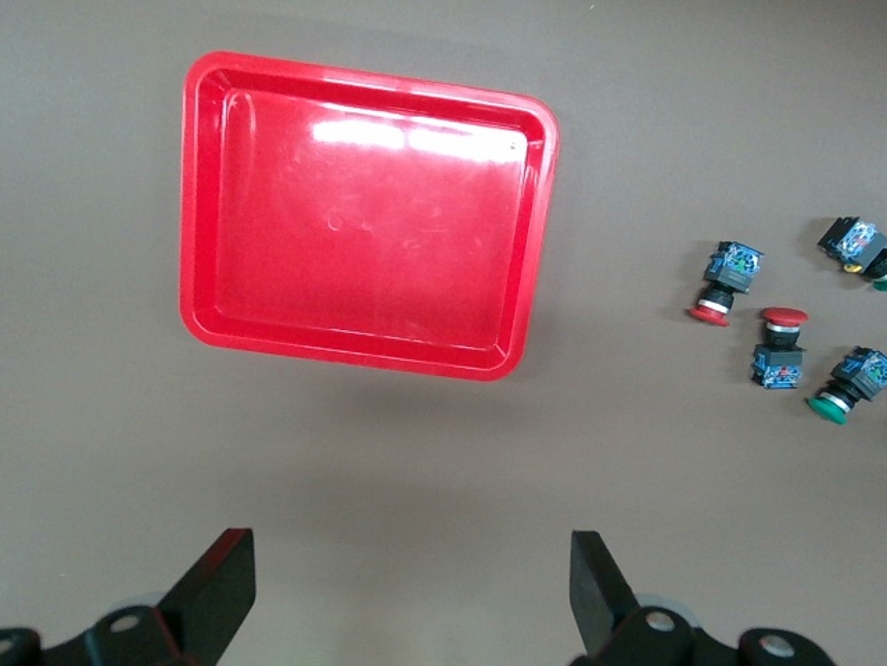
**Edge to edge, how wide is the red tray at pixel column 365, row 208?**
Roughly 0.332 m.

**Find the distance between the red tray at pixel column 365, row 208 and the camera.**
Roughly 0.515 m.

